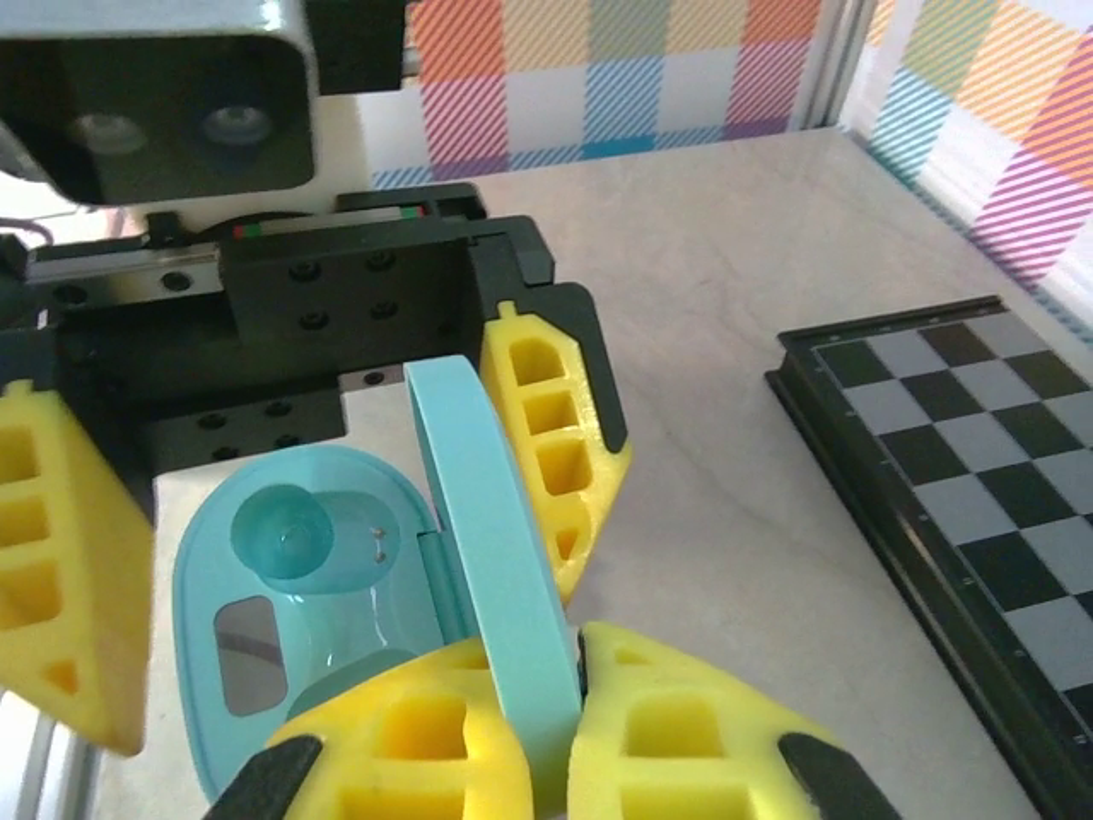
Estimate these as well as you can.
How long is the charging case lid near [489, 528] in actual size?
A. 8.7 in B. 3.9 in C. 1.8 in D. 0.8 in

C

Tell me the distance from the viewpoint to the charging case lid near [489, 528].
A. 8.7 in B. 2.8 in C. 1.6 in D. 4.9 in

B

